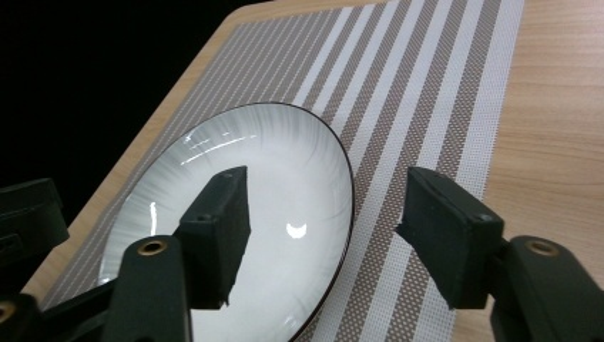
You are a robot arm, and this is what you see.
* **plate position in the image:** <281, 203>
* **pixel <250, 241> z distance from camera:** 20.4 centimeters
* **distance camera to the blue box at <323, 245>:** not in frame
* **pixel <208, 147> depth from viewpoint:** 24.6 centimeters
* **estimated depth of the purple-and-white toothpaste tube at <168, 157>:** not in frame
